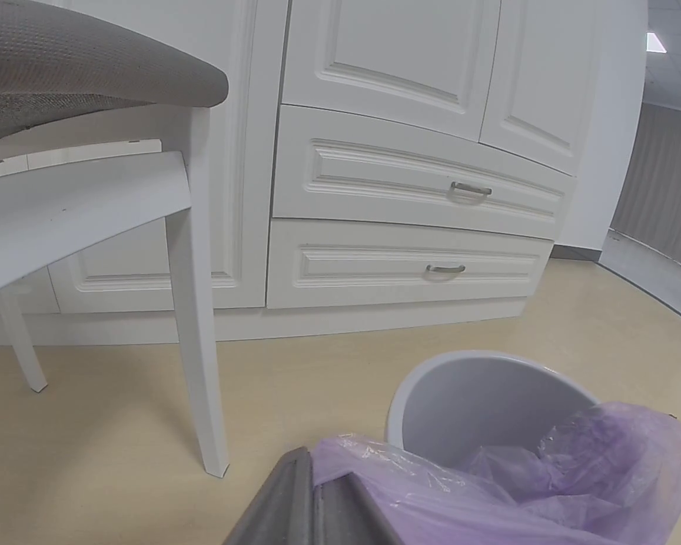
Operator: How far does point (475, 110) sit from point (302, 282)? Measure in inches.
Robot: 19.1 inches
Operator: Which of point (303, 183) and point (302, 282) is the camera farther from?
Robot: Point (302, 282)
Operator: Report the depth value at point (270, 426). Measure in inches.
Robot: 16.9 inches
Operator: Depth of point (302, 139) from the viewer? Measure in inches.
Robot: 18.4 inches
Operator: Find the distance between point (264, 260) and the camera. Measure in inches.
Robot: 21.2 inches
